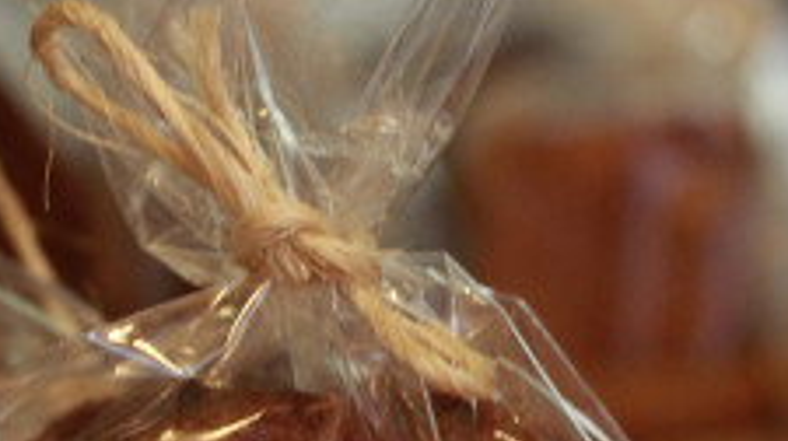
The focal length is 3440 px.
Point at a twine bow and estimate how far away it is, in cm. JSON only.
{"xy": [236, 176], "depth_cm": 43.6}
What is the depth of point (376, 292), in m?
0.443
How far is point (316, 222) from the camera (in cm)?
44.0
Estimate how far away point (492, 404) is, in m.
0.450
